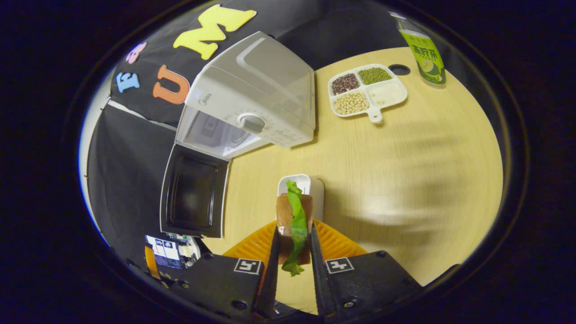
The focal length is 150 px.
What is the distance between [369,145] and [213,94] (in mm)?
255

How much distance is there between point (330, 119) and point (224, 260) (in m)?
0.311

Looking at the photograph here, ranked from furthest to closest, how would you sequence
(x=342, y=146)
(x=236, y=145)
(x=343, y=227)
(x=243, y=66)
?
(x=236, y=145)
(x=342, y=146)
(x=343, y=227)
(x=243, y=66)

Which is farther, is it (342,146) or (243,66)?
(342,146)

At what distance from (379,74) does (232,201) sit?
1.932 ft

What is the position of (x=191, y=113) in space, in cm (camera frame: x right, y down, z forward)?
(-21.1, -12.7, 23.2)

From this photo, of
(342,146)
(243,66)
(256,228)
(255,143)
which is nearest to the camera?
(243,66)

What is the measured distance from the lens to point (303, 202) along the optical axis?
130 mm

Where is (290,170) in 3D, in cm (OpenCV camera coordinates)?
(0.1, 1.3, 31.5)

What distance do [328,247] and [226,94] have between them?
220mm

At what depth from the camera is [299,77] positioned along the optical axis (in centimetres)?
27.4

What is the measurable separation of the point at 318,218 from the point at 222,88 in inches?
10.17

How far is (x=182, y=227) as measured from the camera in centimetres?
34.4

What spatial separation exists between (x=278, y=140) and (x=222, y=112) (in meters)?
0.125

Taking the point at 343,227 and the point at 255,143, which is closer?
the point at 343,227

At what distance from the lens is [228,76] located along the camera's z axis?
140 millimetres

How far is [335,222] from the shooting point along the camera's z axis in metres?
0.210

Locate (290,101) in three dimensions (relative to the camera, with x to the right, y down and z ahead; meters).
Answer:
(0.000, -0.127, 0.227)

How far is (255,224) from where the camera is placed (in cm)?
34.0

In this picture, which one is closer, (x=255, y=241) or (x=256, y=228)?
(x=255, y=241)

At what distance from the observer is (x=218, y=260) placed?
0.062 meters

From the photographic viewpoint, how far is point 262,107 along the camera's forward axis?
18.7 centimetres

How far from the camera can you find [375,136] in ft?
0.684
